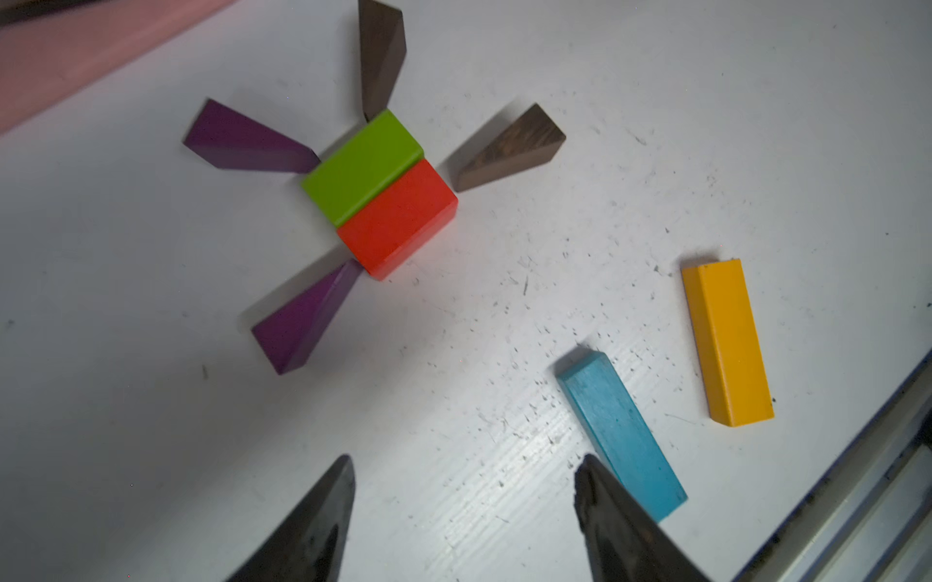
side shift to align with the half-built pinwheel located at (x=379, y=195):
44mm to the left
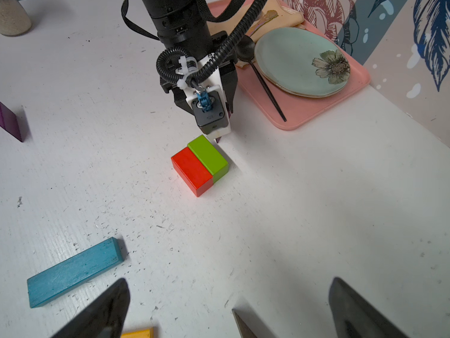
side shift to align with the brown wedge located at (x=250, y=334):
20mm to the right
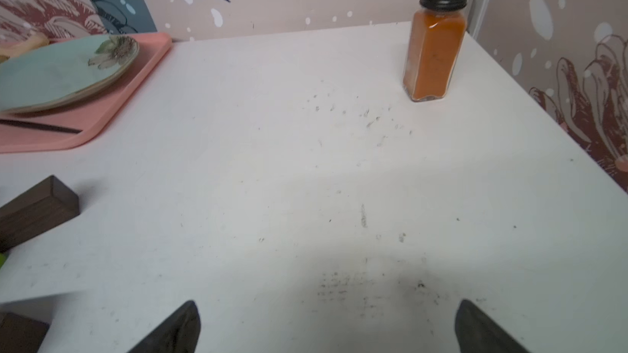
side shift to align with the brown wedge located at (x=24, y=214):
241mm to the left
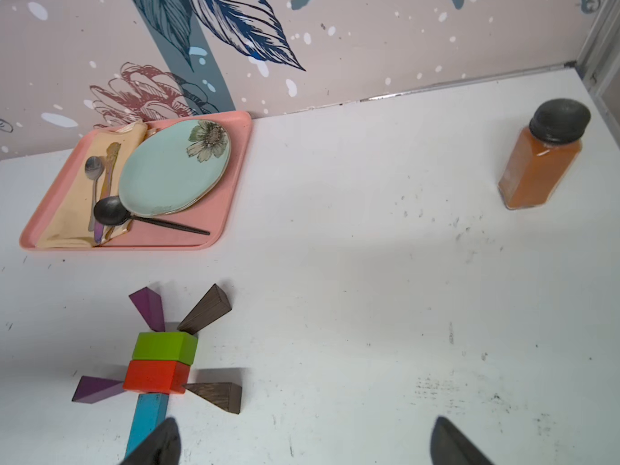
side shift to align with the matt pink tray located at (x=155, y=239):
230mm to the left
